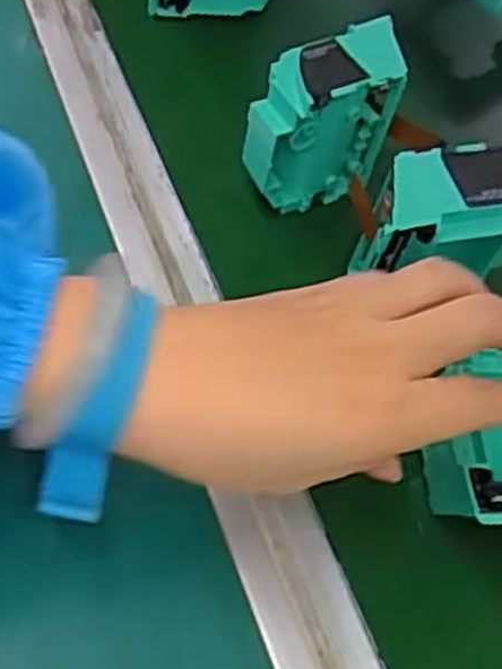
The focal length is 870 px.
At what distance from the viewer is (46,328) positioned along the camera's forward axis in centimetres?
26.1

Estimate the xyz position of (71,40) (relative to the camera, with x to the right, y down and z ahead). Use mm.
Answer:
(-101, -164, 485)

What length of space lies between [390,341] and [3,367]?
0.403 ft

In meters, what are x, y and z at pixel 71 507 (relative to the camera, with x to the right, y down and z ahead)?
(-0.061, 0.059, 0.291)

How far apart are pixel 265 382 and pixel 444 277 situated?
0.07m

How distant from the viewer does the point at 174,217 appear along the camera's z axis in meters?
0.42

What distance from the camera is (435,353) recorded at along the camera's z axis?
293 millimetres

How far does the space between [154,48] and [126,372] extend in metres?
0.32

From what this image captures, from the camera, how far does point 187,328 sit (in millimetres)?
276

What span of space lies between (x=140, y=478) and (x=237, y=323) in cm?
8.6

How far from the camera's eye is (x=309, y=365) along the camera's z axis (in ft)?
0.91

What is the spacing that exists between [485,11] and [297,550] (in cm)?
36.5

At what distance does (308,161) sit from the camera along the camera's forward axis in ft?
1.37

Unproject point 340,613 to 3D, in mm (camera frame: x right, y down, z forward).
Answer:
(32, 103, 326)

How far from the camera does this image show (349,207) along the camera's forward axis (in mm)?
443

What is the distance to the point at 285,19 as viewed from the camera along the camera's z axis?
1.722 feet

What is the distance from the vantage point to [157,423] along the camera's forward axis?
26.5 centimetres
